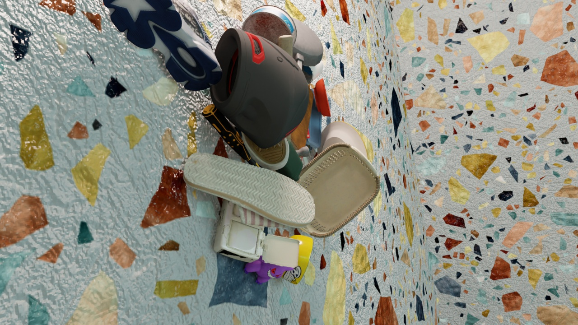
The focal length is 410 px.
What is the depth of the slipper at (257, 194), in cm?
79.3
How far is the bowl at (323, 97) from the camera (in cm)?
127.9
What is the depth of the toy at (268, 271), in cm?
90.7
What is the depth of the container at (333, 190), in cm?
110.2
